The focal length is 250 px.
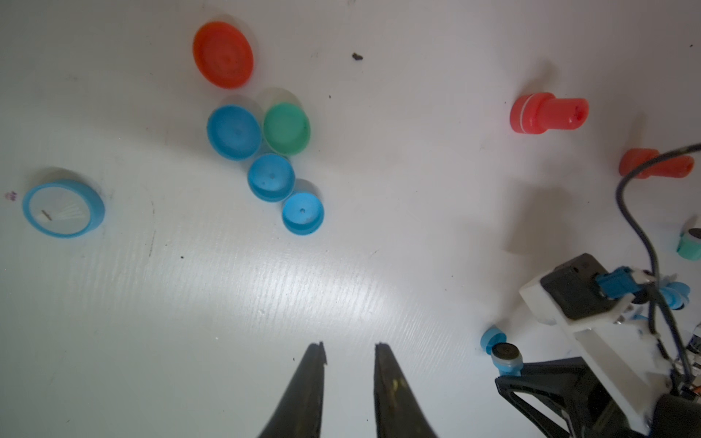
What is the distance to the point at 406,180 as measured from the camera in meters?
0.173

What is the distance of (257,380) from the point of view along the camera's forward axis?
184 millimetres

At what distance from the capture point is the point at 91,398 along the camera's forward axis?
0.499 ft

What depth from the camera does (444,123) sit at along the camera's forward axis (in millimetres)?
169

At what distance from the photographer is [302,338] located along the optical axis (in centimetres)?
18.6

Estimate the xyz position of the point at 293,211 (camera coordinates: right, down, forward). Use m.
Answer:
(-0.035, -0.003, 0.155)

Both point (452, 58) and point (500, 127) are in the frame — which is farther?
point (500, 127)

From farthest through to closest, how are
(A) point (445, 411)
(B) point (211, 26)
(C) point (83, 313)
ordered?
(A) point (445, 411)
(C) point (83, 313)
(B) point (211, 26)

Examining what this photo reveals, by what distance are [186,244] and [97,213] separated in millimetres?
41

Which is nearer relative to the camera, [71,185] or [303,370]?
[303,370]

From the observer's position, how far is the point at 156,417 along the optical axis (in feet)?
0.553

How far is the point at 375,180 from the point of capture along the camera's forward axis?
0.545 ft

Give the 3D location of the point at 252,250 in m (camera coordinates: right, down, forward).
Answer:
(-0.061, 0.020, 0.155)

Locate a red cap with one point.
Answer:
(222, 55)

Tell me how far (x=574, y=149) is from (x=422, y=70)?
165mm

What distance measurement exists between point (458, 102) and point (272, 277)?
0.169 meters

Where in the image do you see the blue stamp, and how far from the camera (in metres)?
[504, 354], 0.243 metres

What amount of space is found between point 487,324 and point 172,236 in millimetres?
278

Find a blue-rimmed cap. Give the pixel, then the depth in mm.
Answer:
(62, 208), 117 mm

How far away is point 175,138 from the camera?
0.416ft

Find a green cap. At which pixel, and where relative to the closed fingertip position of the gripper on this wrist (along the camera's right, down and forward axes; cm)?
(287, 129), offset (-3.5, -9.7, 4.3)
